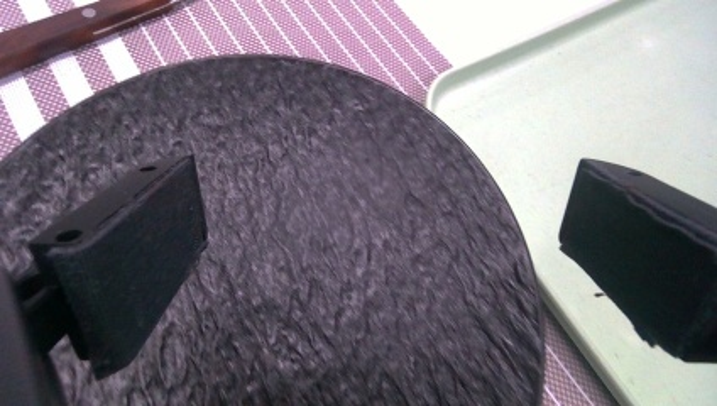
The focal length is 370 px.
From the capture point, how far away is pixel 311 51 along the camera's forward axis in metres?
0.199

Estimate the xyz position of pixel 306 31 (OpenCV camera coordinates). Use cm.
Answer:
(-2.9, -9.6, 20.4)

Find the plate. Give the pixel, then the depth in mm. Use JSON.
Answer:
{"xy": [339, 235], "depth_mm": 153}

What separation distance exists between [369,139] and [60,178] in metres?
0.123

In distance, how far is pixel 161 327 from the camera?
13.2 centimetres

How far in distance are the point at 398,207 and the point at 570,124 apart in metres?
0.122

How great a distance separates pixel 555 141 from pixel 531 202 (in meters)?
0.044

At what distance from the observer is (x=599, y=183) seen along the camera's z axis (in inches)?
3.02

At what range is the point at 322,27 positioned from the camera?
8.15 inches

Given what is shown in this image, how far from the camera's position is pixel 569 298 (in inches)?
6.47

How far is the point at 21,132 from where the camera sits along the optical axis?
15.3 cm

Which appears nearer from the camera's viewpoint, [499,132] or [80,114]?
[80,114]

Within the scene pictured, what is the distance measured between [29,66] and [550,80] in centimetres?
26.9

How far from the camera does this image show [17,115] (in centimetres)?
15.6

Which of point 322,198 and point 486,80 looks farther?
point 486,80

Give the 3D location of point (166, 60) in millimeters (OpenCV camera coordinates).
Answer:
(-95, -71, 181)

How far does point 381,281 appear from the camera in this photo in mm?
146

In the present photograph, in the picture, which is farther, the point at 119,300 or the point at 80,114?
the point at 80,114
